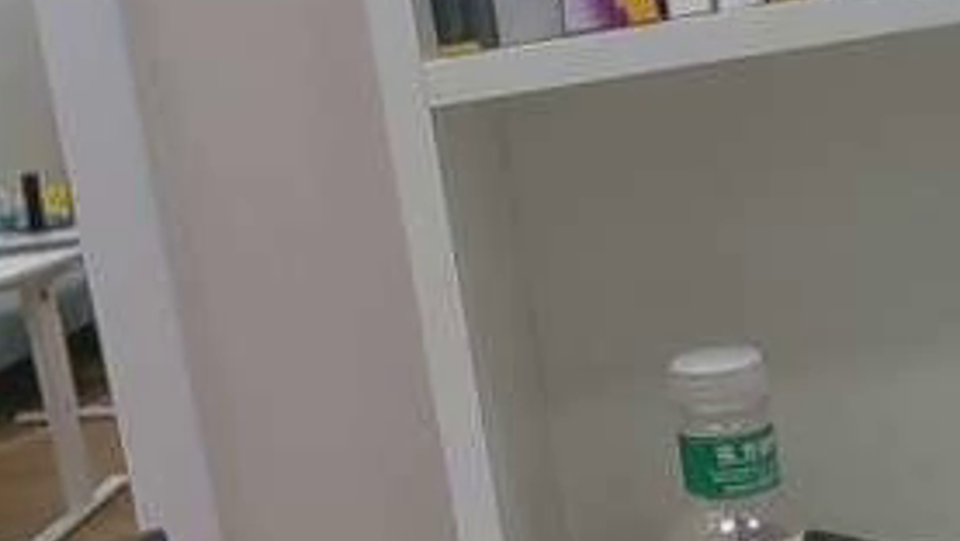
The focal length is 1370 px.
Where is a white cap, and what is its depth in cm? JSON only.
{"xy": [715, 379], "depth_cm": 56.6}
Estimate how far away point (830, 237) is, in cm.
75.8
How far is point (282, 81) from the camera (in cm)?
79.7
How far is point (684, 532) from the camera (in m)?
0.581
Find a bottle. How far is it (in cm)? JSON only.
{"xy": [732, 528], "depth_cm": 56.7}
